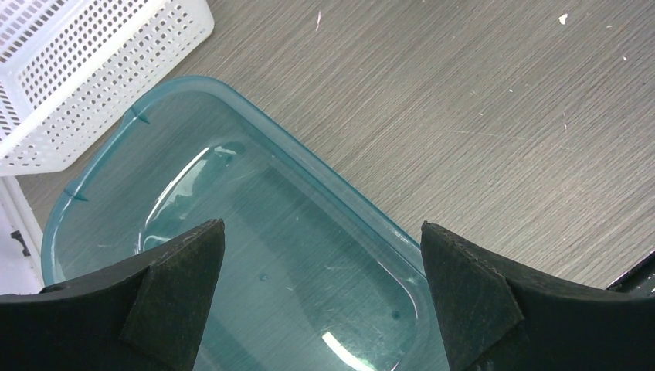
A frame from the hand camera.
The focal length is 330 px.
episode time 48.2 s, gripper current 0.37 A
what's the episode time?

The episode time is 48.2 s.

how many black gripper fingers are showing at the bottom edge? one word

Two

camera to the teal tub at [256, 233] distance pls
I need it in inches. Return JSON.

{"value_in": 13.7}

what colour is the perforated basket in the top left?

The perforated basket is white.

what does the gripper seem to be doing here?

Reaching over or into a tub

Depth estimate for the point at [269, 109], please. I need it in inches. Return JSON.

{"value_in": 14.5}

